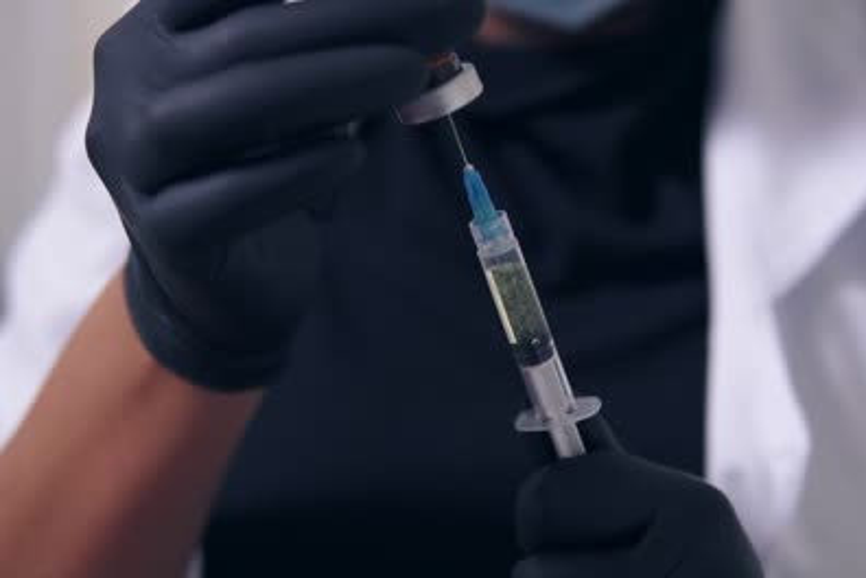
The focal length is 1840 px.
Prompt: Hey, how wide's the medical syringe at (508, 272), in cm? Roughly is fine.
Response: About 1 cm

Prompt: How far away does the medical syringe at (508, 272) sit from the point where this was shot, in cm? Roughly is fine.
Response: About 44 cm

